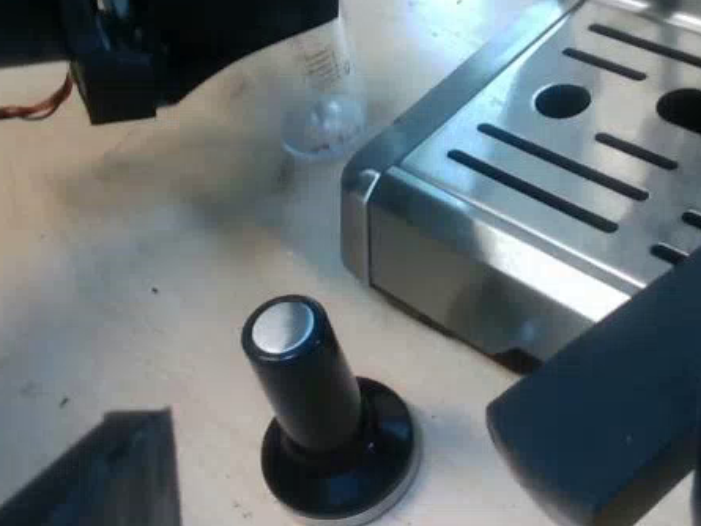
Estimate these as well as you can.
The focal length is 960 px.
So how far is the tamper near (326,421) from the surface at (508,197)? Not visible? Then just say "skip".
approx. 8.8 cm
